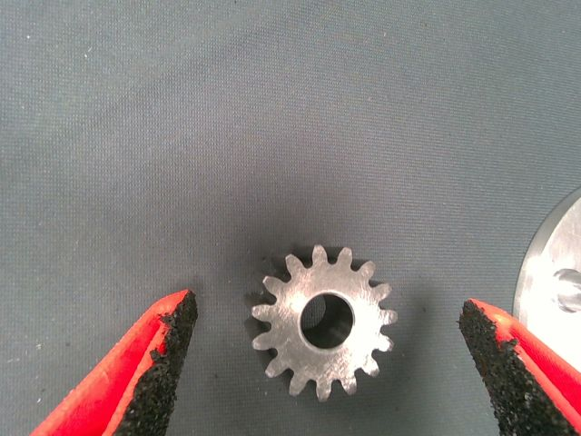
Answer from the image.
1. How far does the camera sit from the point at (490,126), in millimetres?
Around 140 millimetres.
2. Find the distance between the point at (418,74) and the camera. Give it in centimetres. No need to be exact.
Around 13 centimetres.
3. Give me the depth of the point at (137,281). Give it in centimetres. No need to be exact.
Around 11 centimetres.
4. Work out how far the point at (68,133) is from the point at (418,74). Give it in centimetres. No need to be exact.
Around 12 centimetres.
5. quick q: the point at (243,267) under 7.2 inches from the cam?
Yes.
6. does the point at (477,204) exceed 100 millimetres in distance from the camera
Yes.
